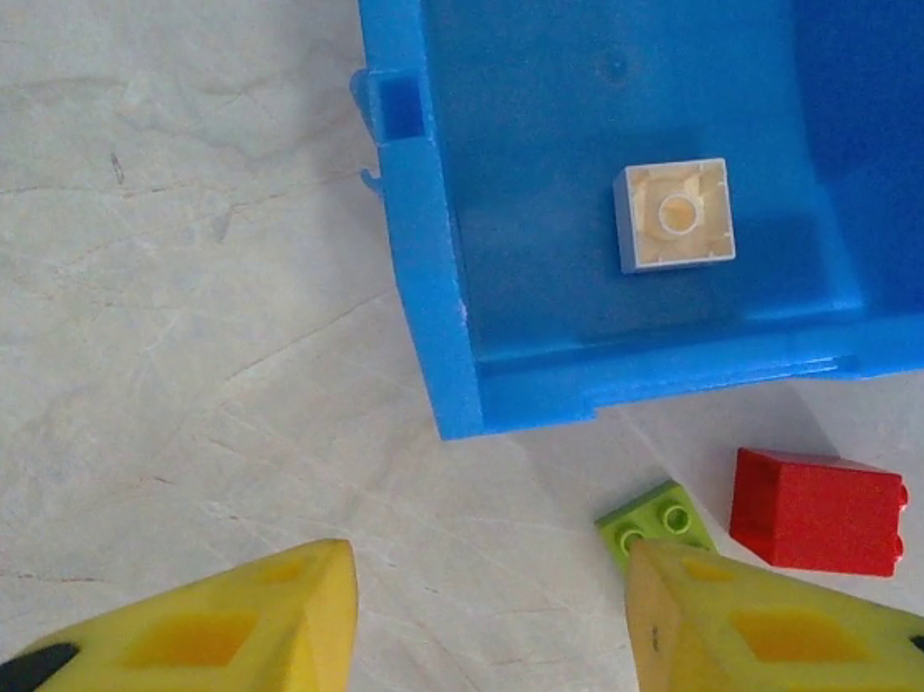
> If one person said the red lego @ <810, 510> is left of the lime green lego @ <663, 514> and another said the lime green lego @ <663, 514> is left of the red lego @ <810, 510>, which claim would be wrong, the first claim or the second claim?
The first claim
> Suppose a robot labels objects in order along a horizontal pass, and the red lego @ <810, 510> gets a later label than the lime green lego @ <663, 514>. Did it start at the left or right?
Left
